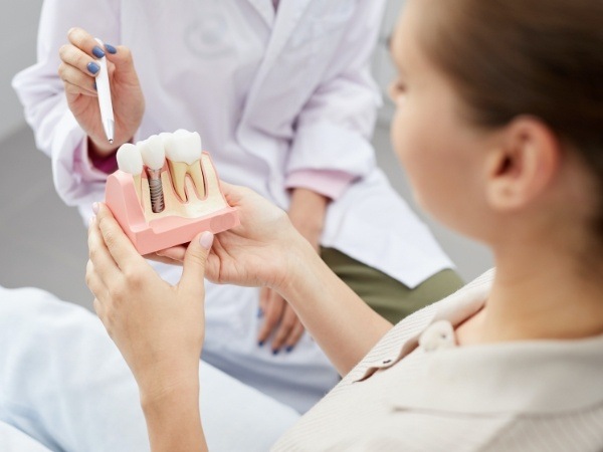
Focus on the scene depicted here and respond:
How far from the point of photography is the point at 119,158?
2.36 feet

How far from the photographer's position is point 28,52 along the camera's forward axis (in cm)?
175

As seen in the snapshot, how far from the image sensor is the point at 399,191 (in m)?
1.95

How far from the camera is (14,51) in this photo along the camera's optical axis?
67.8 inches

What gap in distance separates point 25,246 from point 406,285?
37.9 inches

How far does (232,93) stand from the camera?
1.09 metres

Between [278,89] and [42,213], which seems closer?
[278,89]

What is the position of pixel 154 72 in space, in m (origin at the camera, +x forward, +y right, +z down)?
(1.06, -0.21, -0.22)

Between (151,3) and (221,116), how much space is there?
0.62ft

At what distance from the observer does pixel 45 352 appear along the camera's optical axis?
3.13ft

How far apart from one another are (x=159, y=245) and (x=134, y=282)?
90 mm

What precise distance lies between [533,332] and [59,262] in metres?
1.32

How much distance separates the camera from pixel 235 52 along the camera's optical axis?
106cm

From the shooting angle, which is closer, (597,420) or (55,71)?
(597,420)

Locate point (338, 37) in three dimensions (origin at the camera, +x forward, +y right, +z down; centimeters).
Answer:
(114, 6, -29)

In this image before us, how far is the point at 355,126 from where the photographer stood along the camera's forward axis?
4.03 ft

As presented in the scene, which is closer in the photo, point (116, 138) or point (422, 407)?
point (422, 407)

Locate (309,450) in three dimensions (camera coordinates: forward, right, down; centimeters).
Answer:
(63, 1, 19)

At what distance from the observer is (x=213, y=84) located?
1071mm

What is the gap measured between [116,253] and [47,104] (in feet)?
1.57

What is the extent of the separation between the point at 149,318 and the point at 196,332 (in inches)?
1.7

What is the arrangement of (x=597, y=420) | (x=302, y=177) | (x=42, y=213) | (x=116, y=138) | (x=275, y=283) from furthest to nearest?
(x=42, y=213) → (x=302, y=177) → (x=116, y=138) → (x=275, y=283) → (x=597, y=420)

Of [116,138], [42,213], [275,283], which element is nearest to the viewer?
[275,283]
